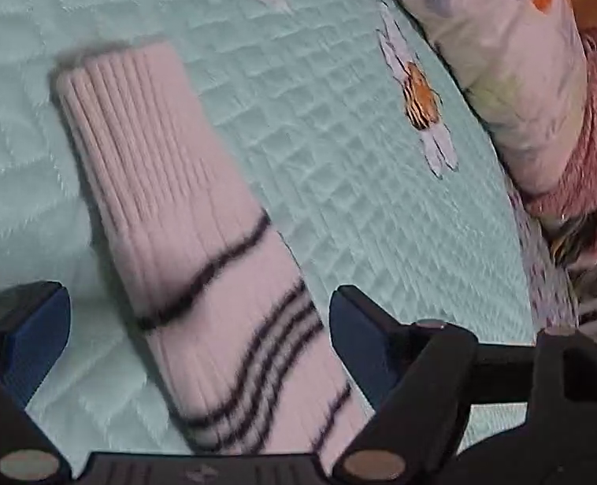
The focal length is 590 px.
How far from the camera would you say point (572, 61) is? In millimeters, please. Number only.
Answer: 832
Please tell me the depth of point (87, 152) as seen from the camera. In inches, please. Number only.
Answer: 6.7
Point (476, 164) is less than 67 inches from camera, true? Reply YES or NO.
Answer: YES
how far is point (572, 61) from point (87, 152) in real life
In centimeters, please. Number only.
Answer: 87.1
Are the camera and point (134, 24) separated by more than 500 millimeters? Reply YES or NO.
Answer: NO
